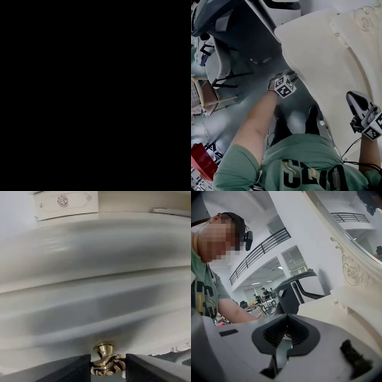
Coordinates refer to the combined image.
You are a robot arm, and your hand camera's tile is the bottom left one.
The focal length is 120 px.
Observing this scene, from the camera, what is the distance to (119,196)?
336 millimetres

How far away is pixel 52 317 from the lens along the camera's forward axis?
0.312 ft

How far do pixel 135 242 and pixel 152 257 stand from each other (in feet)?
0.059

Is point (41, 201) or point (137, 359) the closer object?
point (137, 359)

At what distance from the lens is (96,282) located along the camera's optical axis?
92 mm

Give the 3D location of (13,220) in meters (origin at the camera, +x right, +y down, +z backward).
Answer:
(-0.337, -0.273, -0.423)

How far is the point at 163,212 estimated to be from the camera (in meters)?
0.351

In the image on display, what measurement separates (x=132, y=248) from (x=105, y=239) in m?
0.020

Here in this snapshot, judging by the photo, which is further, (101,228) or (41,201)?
(41,201)

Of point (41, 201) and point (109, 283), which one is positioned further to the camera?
point (41, 201)

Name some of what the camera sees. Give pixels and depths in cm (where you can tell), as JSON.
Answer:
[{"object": "drawer", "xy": [92, 312]}, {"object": "brass knob", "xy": [105, 360], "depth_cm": 9.7}]

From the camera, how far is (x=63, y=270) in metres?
0.085

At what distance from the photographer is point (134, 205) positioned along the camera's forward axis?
1.175 ft

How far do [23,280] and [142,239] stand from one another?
0.300 ft

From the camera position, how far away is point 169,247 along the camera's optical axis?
8.1cm

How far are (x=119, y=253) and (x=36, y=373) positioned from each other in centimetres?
10.1

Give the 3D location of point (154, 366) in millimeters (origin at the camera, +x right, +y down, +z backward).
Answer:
(42, 58, -70)

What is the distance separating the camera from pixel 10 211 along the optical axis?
1.312 ft
